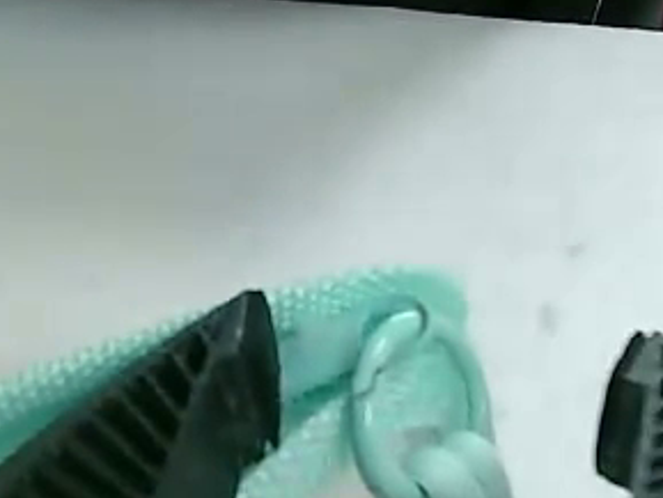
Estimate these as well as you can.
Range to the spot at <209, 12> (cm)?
About 33.0 centimeters
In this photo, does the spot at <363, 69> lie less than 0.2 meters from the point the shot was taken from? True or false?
False
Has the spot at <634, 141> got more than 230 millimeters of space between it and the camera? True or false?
True
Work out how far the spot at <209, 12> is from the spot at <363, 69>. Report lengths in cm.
About 5.4 centimeters
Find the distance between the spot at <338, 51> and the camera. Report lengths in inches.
About 12.8 inches
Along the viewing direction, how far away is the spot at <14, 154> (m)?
About 0.312 meters
